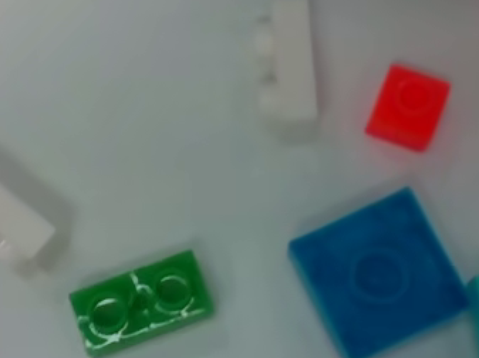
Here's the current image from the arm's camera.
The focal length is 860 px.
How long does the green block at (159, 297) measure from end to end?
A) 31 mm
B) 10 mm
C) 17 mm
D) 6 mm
A
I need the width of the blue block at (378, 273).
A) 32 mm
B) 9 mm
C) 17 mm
A
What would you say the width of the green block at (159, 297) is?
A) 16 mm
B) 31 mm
A
